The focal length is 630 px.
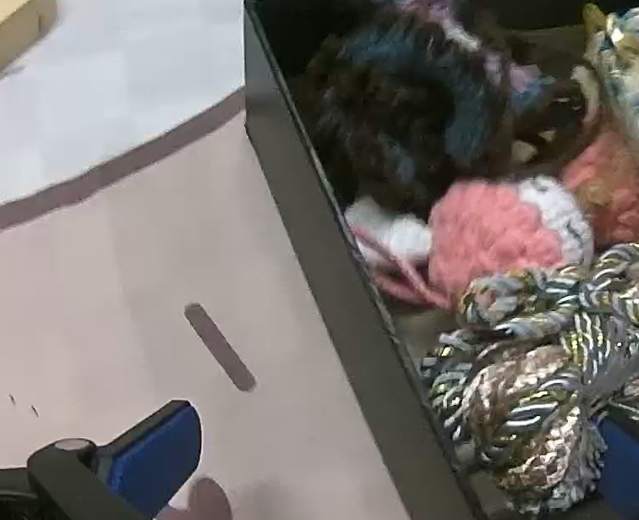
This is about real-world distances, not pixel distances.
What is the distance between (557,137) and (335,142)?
2.80 inches

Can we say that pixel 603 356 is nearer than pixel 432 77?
Yes

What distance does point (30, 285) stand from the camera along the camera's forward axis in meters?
0.212

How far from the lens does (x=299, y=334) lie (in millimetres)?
210

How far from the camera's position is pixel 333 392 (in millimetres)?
202

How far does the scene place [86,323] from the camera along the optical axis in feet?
0.682

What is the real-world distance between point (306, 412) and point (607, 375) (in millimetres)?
94

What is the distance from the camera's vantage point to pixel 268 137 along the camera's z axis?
0.208m

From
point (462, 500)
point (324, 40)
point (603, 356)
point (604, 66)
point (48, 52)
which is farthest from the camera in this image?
point (48, 52)

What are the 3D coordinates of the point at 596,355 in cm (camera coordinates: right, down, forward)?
(7.3, 2.6, 15.5)

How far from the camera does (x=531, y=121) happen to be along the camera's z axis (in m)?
0.182

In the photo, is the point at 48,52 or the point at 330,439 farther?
the point at 48,52

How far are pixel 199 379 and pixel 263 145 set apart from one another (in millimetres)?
82

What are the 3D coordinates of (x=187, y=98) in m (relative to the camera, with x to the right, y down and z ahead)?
(-0.055, -0.066, 0.250)

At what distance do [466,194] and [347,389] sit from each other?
0.239ft

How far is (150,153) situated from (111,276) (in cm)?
5.2

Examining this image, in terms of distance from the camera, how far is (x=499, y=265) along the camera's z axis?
174 mm

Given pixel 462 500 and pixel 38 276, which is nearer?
pixel 462 500

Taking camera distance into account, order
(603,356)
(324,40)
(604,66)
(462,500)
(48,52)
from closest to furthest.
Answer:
1. (462,500)
2. (603,356)
3. (604,66)
4. (324,40)
5. (48,52)

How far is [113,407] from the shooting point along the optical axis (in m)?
0.196

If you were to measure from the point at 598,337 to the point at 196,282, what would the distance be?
0.433ft

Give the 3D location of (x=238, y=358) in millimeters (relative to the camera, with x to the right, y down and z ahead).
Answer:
(-27, 32, 206)

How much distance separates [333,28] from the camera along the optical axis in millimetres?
200
